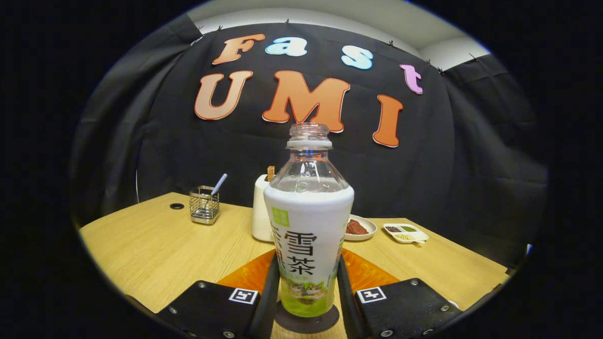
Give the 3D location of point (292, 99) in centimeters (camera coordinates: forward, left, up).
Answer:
(63.4, 3.8, 33.6)

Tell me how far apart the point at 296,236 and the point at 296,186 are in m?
0.034

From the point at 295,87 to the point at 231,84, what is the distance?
11.73 inches

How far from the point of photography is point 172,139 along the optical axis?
0.608 m

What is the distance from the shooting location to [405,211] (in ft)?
2.352

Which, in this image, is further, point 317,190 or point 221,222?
point 221,222

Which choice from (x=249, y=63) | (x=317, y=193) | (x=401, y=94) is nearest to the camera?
(x=317, y=193)

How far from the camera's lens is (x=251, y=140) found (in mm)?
633

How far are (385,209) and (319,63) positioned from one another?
88.0 centimetres

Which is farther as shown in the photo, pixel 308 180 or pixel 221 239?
pixel 221 239

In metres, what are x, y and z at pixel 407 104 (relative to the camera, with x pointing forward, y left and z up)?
(0.703, -0.566, 0.422)

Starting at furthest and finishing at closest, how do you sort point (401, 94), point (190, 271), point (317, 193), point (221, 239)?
point (401, 94)
point (221, 239)
point (190, 271)
point (317, 193)

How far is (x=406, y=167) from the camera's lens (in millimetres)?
705

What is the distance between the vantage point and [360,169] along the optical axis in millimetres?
674

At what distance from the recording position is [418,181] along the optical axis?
718 millimetres

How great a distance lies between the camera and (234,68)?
0.621 meters

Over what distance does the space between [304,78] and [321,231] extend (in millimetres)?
752

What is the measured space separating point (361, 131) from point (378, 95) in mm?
259

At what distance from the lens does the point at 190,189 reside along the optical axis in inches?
24.81

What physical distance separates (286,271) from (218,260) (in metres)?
0.232

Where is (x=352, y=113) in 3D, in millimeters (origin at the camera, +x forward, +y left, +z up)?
(663, -216, 284)

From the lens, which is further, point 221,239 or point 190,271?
point 221,239

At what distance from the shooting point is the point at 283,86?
24.81 inches
